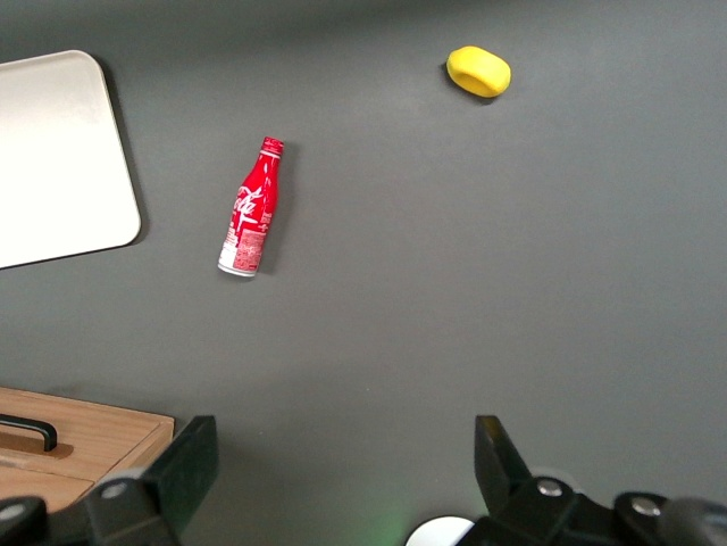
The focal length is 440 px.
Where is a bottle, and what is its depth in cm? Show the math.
Location: (253, 209)
Endpoints: (235, 273), (274, 139)
Apparent span = √((274 − 235)² + (273 − 139)²) = 140 px
Physical span ≈ 18.7 cm
Distance = focal length × physical span / apparent span = 440 × 18.7 / 140 = 58.8 cm
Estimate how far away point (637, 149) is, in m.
0.612
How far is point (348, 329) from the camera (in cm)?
65.1
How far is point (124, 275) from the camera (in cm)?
64.1
